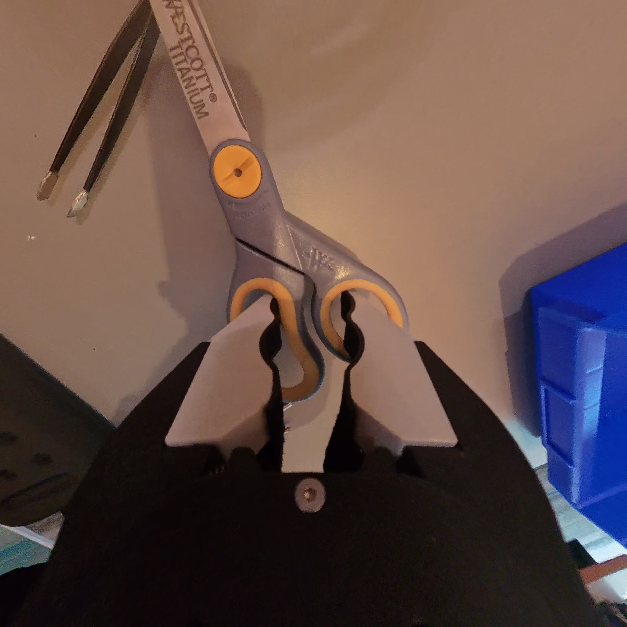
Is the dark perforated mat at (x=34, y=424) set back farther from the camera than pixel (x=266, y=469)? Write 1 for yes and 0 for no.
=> 0
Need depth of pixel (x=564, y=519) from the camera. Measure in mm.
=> About 2166 mm.
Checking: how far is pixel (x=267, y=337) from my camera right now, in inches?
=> Roughly 3.9 in.
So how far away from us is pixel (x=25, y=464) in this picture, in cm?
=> It's 15.5 cm away.
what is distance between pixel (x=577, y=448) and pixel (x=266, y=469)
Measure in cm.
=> They're about 22.7 cm apart.
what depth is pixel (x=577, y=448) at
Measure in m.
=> It's 0.183 m away.
